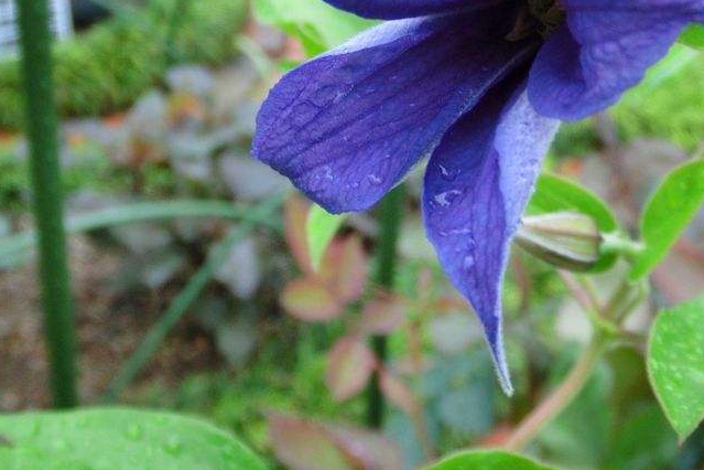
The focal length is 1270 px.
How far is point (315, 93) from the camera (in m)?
0.14
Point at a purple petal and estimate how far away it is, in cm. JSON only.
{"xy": [484, 198], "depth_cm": 13.0}
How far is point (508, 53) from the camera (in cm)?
14.2
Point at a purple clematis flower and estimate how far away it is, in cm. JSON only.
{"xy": [462, 64], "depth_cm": 14.2}
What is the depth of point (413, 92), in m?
0.14
